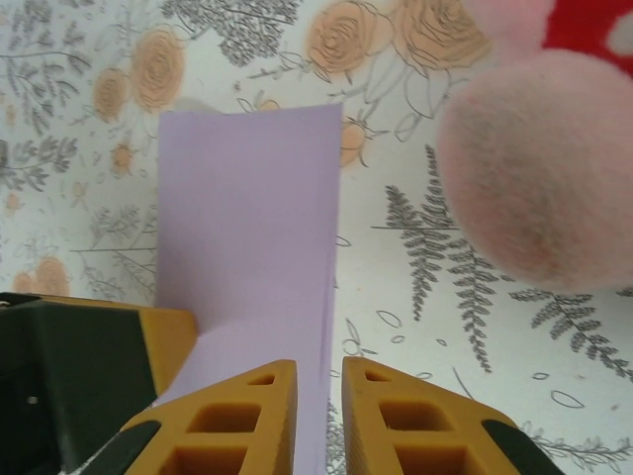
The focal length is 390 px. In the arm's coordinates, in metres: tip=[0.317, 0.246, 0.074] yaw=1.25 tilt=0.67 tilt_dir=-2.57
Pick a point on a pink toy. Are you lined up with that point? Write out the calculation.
Pink toy: at (535, 141)
Going straight down, the gripper lands at: (403, 321)
Offset right in the image ≈ 0.046 m
Offset up in the image ≈ 0.050 m
Image right, in the arm's axes = (cos(yaw), sin(yaw)) = (cos(1.25), sin(1.25)) = (0.315, 0.949)
Image up, in the arm's axes = (-sin(yaw), cos(yaw)) = (-0.949, 0.315)
Move = offset right × image right + offset up × image up = 0.046 × (0.315, 0.949) + 0.050 × (-0.949, 0.315) = (-0.033, 0.059) m
Target = tip + move = (0.317, 0.246) + (-0.033, 0.059) = (0.284, 0.305) m
Distance to move = √((-0.033)² + 0.059²) = 0.068 m
Lined up (within 0.02 m)? 0.068 ≥ 0.02, so no
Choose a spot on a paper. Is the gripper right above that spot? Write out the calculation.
Paper: at (249, 180)
Going straight down, the gripper lands at: (403, 321)
Offset right in the image ≈ -0.071 m
Offset up in the image ≈ 0.054 m
Image right, in the arm's axes = (cos(yaw), sin(yaw)) = (cos(1.25), sin(1.25)) = (0.315, 0.949)
Image up, in the arm's axes = (-sin(yaw), cos(yaw)) = (-0.949, 0.315)
Move = offset right × image right + offset up × image up = -0.071 × (0.315, 0.949) + 0.054 × (-0.949, 0.315) = (-0.074, -0.050) m
Target = tip + move = (0.317, 0.246) + (-0.074, -0.050) = (0.243, 0.196) m
Distance to move = √((-0.074)² + (-0.050)²) = 0.089 m
Lined up (within 0.02 m)? 0.089 ≥ 0.02, so no
